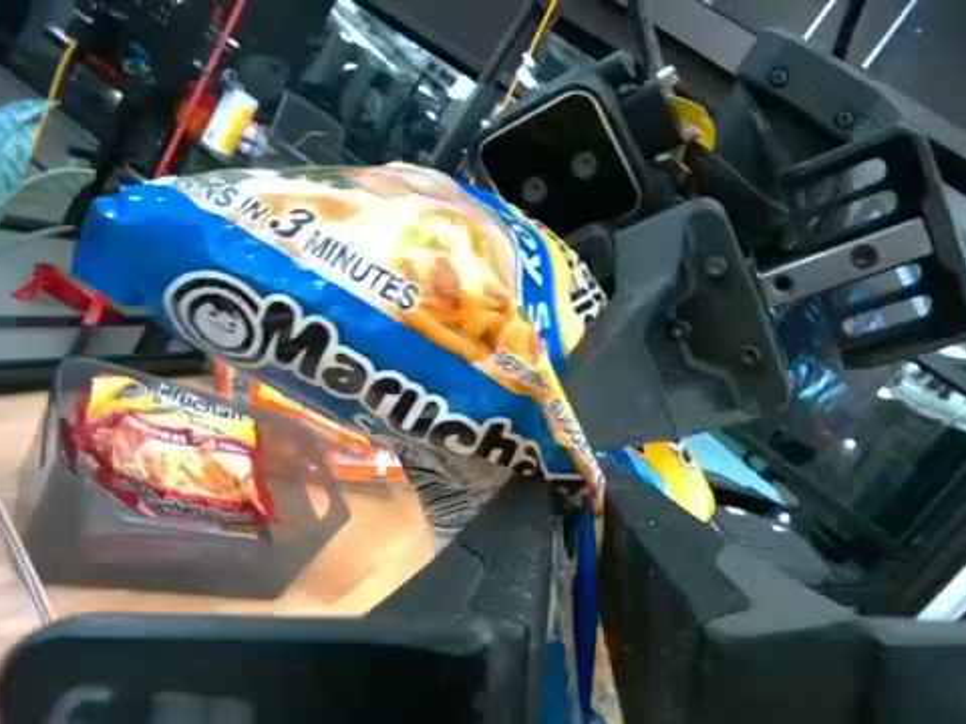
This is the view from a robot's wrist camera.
What's the spacing between the jaw tips and the packet near (359, 302)? Distance from the fingertips to the packet near (359, 302): 45 mm.
